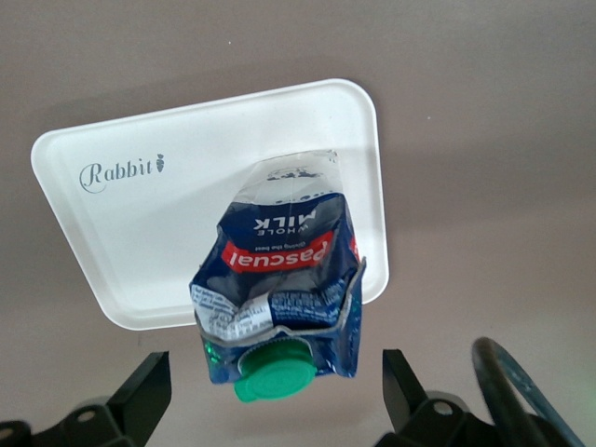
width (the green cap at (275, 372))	3.5 centimetres.
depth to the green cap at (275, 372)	14.1 centimetres.
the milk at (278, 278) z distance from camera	15.0 centimetres.
